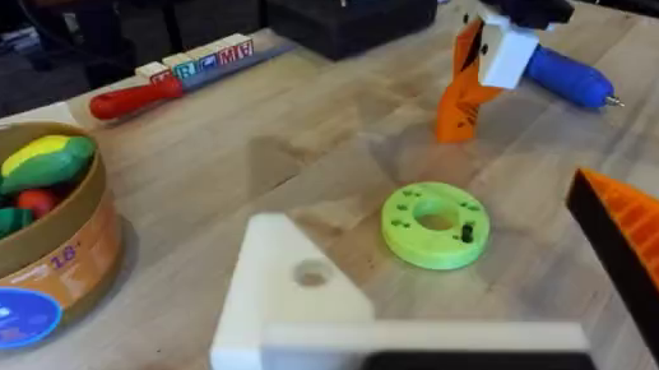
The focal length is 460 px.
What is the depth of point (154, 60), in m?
2.55
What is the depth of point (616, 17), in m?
0.82
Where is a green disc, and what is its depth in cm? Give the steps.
Pixel: (435, 217)
Endpoints: (383, 226), (488, 226)
Span in the image = 488 - 383 = 105 px
True span ≈ 8.6 cm
Distance = focal length · true span / span in the image = 460 · 8.6 / 105 = 37.7 cm
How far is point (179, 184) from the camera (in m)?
0.44
